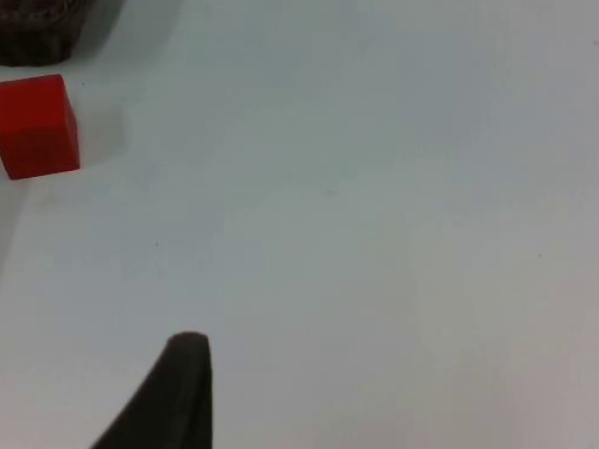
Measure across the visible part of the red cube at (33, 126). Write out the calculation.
Physical size ≈ 6.6 cm
Endpoints: (26, 79), (40, 174)
Apparent size = √((40 - 26)² + (174 - 79)²) = 96 px
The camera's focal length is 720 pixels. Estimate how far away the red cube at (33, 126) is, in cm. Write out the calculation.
Distance = focal length × physical size / apparent size = 720 × 6.6 / 96 = 49.5 cm
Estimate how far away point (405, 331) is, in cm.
41.8
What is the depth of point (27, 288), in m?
0.447
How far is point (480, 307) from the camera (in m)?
0.428
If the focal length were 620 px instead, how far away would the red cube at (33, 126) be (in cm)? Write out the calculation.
Distance = focal length × physical size / apparent size = 620 × 6.6 / 96 = 42.6 cm
